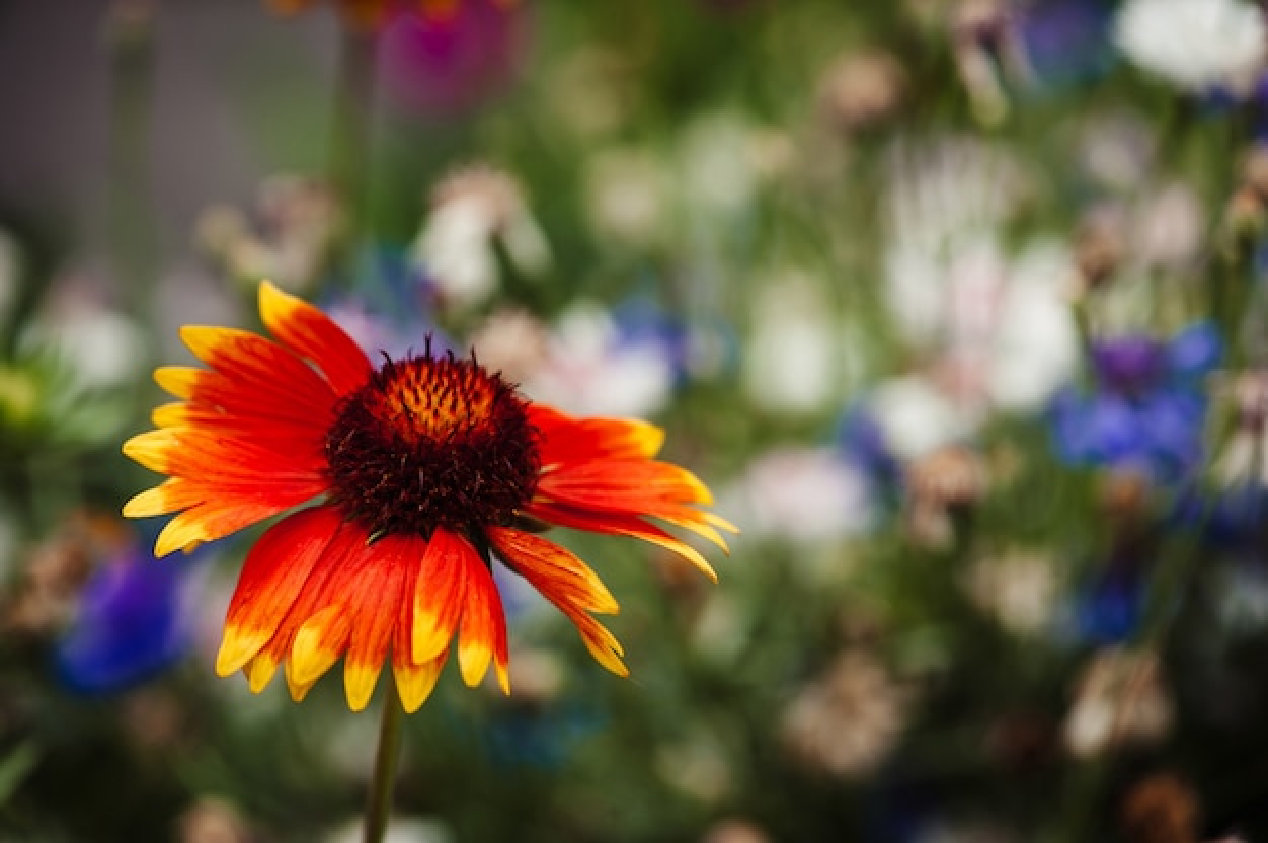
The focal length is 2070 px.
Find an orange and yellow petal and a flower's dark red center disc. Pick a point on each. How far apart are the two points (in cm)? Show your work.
Orange and yellow petal: at (620, 529), depth ≈ 24.1 cm
Flower's dark red center disc: at (432, 448), depth ≈ 24.7 cm
Gap in the image plane ≈ 2.4 cm
Depth gap = 24.7 - 24.1 = 0.6 cm
Distance = sqrt(gap in the image plane^2 + depth gap^2) = sqrt(2.4^2 + 0.6^2) = 2.5 cm
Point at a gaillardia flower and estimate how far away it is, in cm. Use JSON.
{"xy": [391, 501], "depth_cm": 24.4}
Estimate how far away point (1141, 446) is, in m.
0.316
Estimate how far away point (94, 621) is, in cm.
32.4
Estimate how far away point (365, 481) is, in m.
0.245
